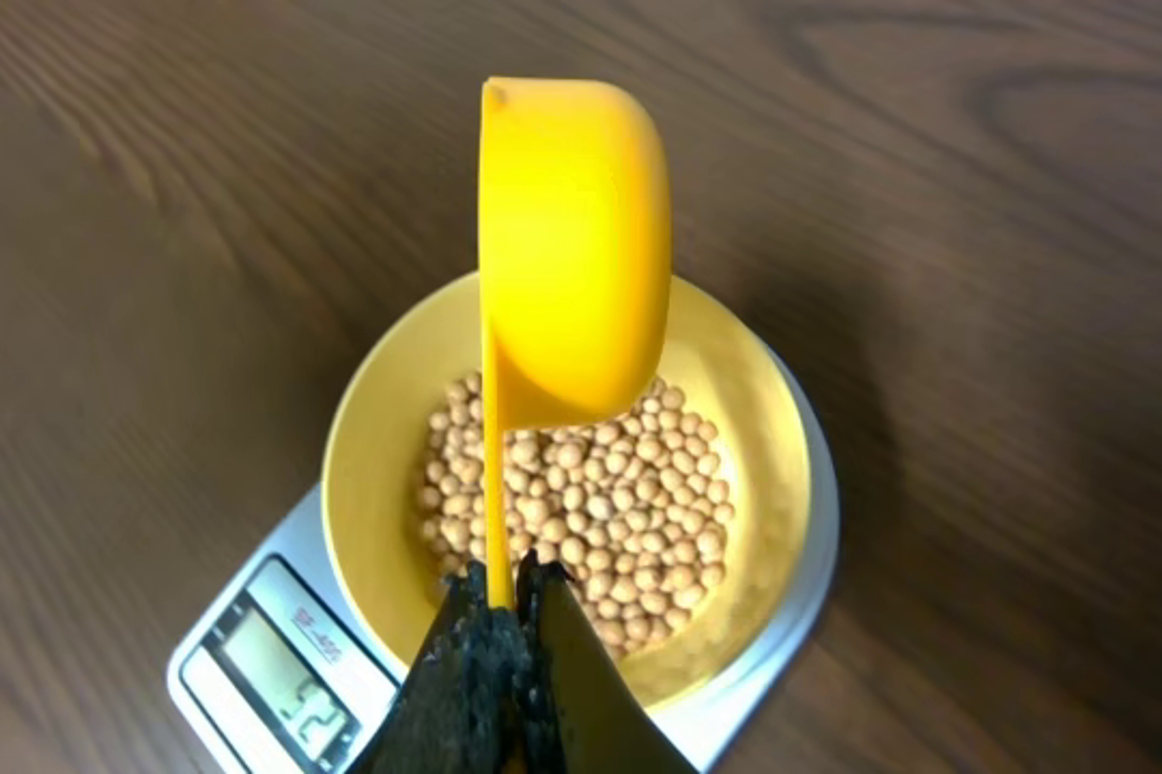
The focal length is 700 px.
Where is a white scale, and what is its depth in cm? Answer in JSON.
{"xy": [285, 678], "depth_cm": 22.9}
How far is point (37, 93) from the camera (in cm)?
42.6
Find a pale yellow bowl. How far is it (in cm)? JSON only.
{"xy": [715, 362], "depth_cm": 18.3}
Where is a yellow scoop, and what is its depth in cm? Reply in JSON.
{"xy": [571, 158], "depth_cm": 10.6}
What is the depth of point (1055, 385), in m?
0.23
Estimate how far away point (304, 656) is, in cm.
22.8
